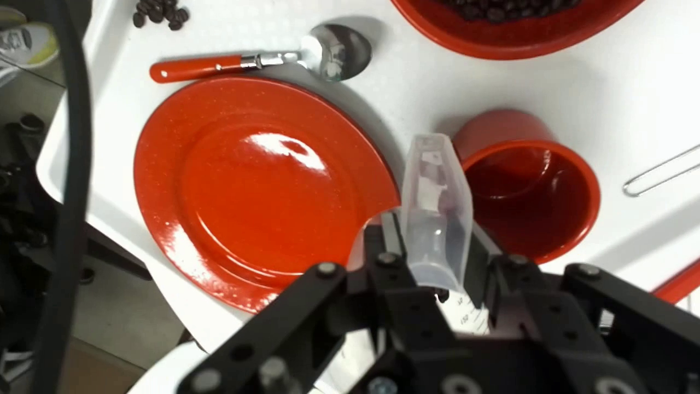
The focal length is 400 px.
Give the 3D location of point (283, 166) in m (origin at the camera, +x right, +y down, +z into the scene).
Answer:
(-0.059, -0.028, 0.359)

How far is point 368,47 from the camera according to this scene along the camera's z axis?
0.291 metres

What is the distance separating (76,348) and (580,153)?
2364mm

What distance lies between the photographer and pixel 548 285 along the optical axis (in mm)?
113

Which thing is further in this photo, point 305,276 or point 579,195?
point 579,195

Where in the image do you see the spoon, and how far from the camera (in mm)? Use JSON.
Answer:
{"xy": [262, 59], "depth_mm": 317}

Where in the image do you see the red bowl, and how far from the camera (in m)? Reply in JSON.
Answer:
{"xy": [508, 48], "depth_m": 0.229}

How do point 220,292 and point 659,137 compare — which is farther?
point 220,292

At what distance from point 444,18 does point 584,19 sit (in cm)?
7.7

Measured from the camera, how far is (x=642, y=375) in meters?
0.102

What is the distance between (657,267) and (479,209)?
0.167 metres

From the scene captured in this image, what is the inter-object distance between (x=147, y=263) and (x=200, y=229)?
10.0 cm

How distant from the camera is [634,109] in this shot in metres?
0.287

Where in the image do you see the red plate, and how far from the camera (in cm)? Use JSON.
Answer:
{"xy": [268, 192], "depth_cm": 37.6}

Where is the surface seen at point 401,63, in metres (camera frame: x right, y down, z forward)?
(0.039, -0.101, 0.302)

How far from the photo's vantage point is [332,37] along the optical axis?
28.7cm

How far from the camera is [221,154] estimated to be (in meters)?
0.366

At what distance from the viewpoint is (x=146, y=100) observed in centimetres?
36.3

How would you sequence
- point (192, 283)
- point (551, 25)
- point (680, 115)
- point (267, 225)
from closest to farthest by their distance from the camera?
1. point (551, 25)
2. point (680, 115)
3. point (267, 225)
4. point (192, 283)

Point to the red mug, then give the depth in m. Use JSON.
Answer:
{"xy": [525, 180], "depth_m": 0.309}

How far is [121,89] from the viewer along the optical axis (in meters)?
0.362
